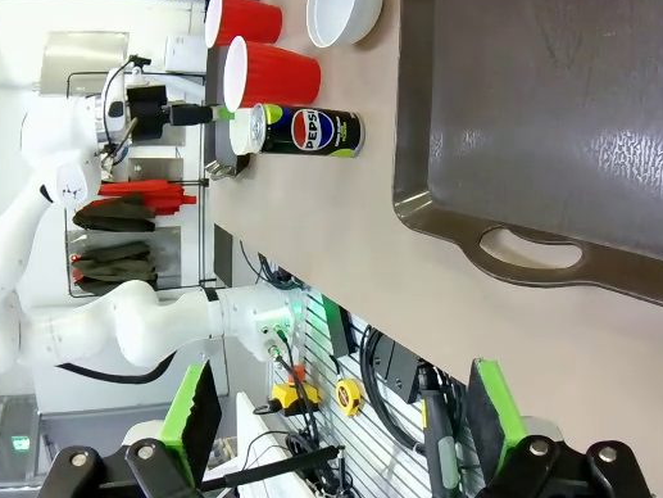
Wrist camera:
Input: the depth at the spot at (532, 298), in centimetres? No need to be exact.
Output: 31 centimetres
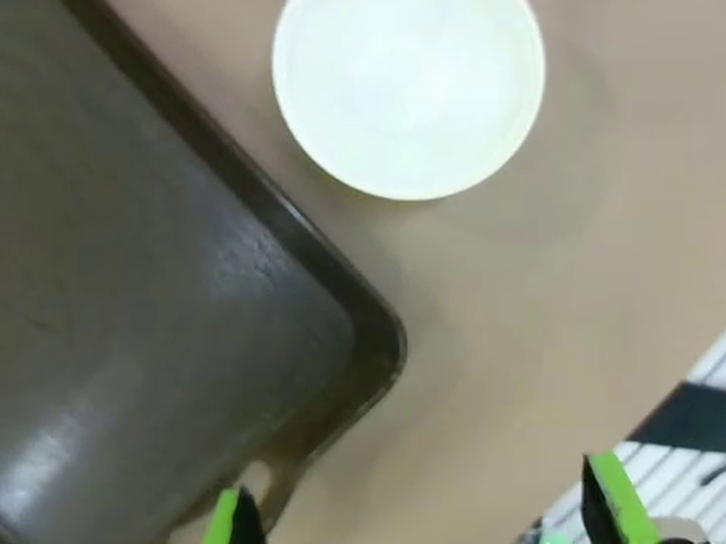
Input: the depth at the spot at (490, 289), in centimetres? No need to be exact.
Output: 31 centimetres
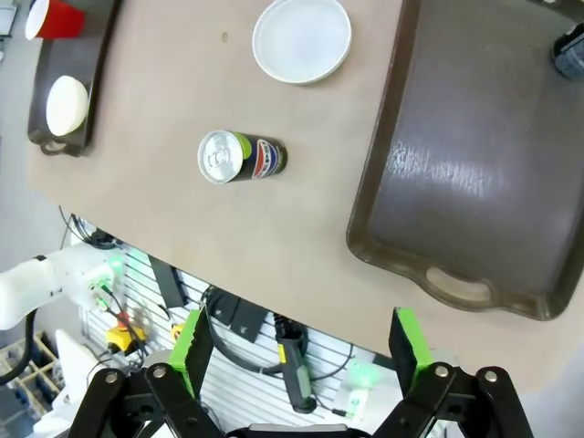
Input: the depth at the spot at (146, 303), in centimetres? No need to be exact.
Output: 75 centimetres
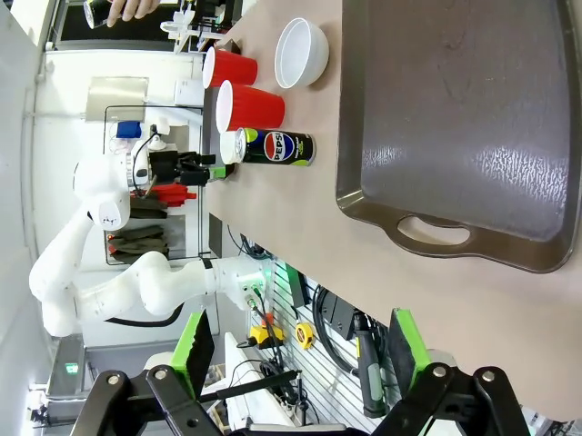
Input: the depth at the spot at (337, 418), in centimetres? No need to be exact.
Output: 73 centimetres
